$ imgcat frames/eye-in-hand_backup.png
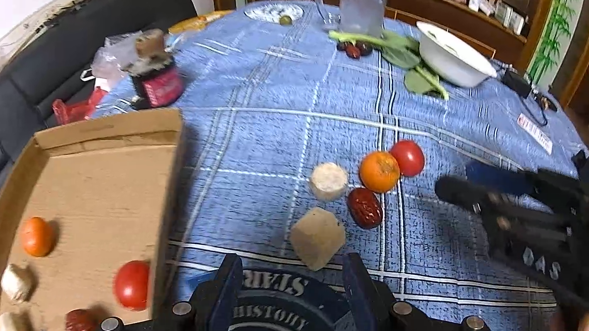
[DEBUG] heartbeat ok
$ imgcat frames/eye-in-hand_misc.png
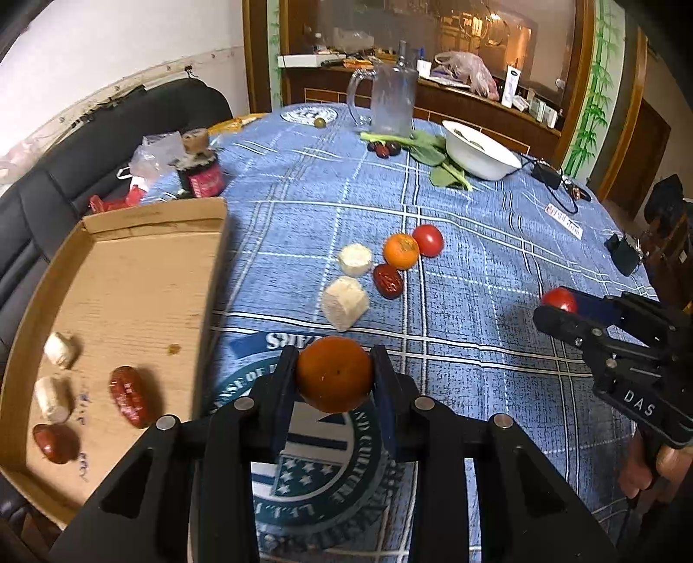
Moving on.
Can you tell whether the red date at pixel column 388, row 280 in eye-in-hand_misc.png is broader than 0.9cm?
yes
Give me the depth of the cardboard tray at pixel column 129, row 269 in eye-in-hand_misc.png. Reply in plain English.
It's about 21.2cm away.
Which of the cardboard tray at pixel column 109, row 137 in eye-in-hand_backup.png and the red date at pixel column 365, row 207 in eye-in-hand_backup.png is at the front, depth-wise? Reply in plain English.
The red date is closer.
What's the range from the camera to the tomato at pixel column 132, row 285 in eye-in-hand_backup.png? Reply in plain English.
Looks like 12.2cm.
